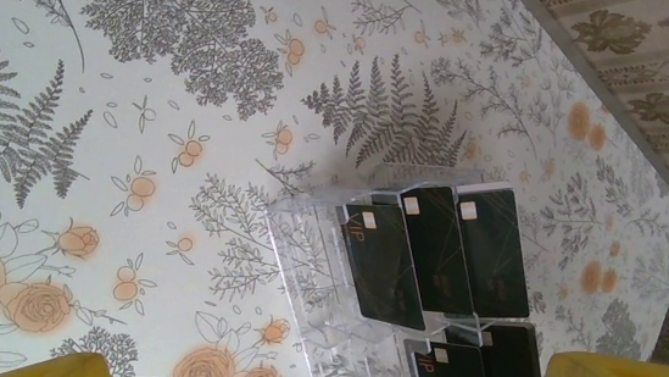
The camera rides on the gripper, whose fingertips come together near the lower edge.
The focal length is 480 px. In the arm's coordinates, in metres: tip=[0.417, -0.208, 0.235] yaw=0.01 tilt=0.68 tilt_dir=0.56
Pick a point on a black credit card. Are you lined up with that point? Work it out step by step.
Black credit card: pixel (374, 229)
Going straight down, the gripper lands at: (129, 225)
Error right in the image ≈ 0.136 m
Error up in the image ≈ -0.011 m
Image right, in the arm's axes = (cos(yaw), sin(yaw)) = (cos(0.01), sin(0.01)) = (1.000, 0.010)
Image up, in the arm's axes = (-sin(yaw), cos(yaw)) = (-0.010, 1.000)
Move = error right × image right + error up × image up = 0.136 × (1.000, 0.010) + (-0.011) × (-0.010, 1.000) = (0.136, -0.010) m
Target = tip + move = (0.417, -0.208) + (0.136, -0.010) = (0.553, -0.218) m
Length of the move = √(0.136² + (-0.010)²) = 0.136 m
Lined up (within 0.02 m)? 0.136 ≥ 0.02, so no
